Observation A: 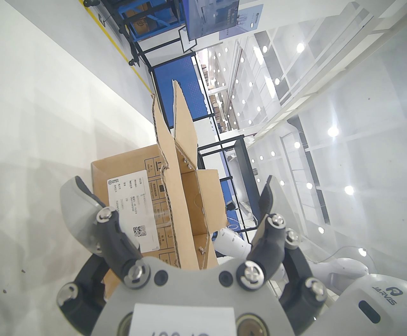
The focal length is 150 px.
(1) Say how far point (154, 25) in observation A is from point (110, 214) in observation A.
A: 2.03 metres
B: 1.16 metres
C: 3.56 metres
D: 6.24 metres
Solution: C
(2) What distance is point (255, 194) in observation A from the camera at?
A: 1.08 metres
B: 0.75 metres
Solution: A
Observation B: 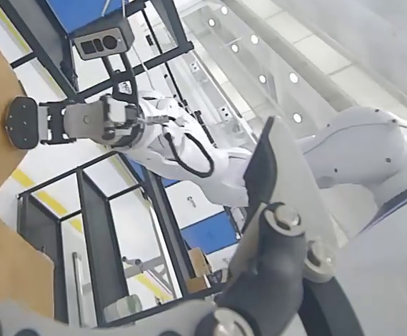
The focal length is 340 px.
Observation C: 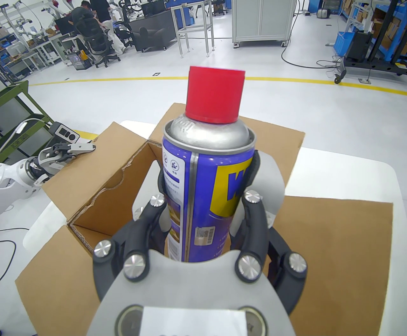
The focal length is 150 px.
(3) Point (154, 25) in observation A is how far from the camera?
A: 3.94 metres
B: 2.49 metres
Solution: B
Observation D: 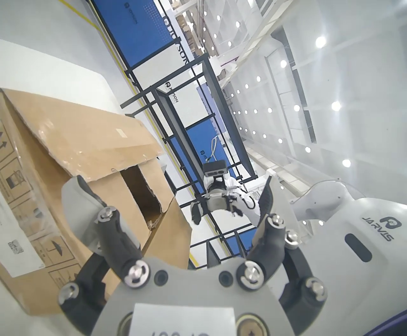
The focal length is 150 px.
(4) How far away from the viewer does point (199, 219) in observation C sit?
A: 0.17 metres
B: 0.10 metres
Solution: B
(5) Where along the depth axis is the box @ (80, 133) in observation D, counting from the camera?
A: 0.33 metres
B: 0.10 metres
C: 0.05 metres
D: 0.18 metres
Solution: D
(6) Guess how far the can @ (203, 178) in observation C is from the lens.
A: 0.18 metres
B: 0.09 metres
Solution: B
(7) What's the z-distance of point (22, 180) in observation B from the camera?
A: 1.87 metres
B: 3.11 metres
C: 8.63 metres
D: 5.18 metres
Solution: A
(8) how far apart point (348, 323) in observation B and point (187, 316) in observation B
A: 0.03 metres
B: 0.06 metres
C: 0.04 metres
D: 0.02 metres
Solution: C
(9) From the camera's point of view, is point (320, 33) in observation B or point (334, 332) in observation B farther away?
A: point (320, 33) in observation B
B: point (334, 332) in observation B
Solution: A
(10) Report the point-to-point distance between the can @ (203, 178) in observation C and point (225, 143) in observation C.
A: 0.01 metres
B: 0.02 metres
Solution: B
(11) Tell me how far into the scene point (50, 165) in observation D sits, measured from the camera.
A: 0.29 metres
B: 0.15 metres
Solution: B
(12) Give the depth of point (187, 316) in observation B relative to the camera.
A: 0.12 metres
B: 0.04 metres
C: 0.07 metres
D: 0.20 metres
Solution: C
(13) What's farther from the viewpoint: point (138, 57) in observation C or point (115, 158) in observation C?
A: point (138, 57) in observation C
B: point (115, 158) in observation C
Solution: A
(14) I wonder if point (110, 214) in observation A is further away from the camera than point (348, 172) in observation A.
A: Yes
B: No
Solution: B
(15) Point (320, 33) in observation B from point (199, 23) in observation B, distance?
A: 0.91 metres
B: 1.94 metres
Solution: B
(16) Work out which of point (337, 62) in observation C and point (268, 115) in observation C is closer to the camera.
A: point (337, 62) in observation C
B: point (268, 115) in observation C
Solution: B
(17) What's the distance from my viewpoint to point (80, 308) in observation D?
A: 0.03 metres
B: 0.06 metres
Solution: B
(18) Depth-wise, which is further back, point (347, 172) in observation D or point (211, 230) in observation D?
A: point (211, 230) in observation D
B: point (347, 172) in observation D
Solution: B
